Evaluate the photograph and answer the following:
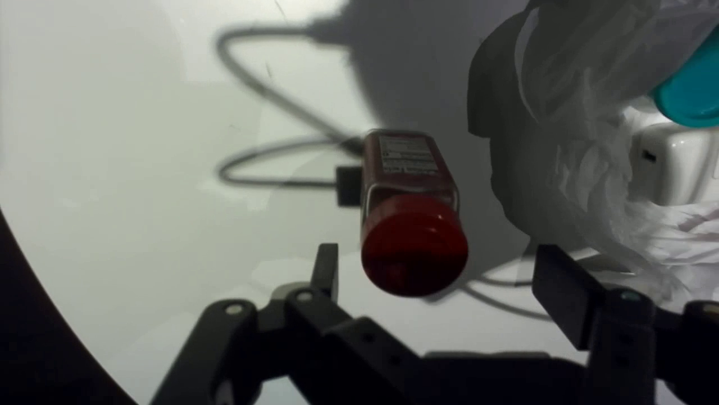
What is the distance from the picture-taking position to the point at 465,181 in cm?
27.4

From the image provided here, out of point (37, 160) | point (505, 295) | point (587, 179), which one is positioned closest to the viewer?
point (587, 179)

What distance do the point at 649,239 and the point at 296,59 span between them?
255 millimetres

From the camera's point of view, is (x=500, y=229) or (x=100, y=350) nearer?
(x=500, y=229)

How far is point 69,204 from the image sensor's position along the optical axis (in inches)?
11.22

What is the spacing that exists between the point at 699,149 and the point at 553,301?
0.172 meters

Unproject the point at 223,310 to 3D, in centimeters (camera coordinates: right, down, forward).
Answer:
(-3.6, 2.8, 10.8)

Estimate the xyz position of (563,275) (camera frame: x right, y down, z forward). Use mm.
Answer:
(68, 24, 139)

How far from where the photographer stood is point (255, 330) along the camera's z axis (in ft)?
0.354

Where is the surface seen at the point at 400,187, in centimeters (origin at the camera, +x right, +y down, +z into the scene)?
(1.7, -0.8, 18.0)

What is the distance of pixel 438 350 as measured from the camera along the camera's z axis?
0.355 metres

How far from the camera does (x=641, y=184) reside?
0.259m

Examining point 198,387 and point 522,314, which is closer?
point 198,387

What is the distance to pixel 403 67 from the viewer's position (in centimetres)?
23.8

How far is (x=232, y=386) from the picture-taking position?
0.294ft

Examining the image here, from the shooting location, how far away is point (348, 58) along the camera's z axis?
0.775 feet

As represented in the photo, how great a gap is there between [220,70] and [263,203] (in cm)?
9.1

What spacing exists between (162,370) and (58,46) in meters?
0.272

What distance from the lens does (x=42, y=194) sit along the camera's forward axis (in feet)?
0.924

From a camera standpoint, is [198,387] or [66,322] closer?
[198,387]

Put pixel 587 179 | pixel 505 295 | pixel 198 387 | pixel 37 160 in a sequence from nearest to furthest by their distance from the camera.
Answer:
pixel 198 387 < pixel 587 179 < pixel 37 160 < pixel 505 295

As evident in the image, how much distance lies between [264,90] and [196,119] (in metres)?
0.048

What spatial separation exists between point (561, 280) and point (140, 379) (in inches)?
14.91
